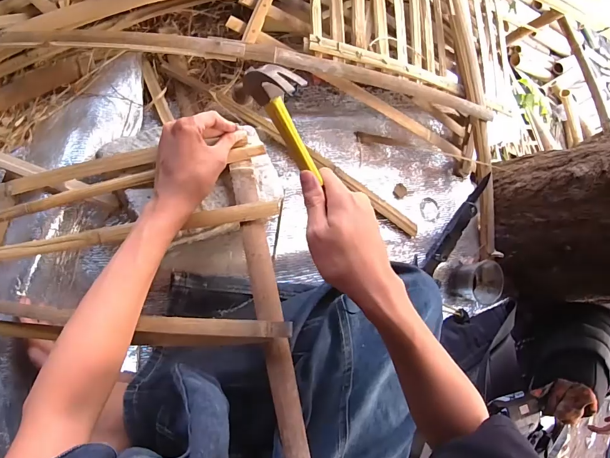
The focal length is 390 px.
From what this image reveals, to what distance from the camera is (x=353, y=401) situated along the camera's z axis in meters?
0.431

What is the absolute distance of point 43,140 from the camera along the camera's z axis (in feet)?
1.546

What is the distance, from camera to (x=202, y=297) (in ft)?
1.628

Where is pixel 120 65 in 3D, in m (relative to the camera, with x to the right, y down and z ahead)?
(-0.298, -0.271, 0.539)

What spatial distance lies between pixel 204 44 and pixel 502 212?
1.873 feet

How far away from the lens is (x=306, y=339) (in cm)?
46.0

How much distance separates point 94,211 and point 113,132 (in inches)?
4.77

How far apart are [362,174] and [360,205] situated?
0.910ft

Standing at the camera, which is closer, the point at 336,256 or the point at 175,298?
the point at 336,256

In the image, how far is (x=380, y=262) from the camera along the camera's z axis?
347 mm

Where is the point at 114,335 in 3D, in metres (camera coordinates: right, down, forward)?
(-0.166, 0.097, 0.302)

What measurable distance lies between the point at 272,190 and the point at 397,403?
1.052 feet

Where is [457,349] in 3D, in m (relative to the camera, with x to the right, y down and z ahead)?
(0.245, 0.188, 0.552)

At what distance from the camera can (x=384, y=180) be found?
24.88 inches

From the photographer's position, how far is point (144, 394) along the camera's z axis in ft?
1.325

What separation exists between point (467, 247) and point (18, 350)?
28.95 inches

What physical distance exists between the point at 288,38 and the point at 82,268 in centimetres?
52.8

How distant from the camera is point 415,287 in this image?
18.90 inches

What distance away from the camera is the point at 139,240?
0.344 metres
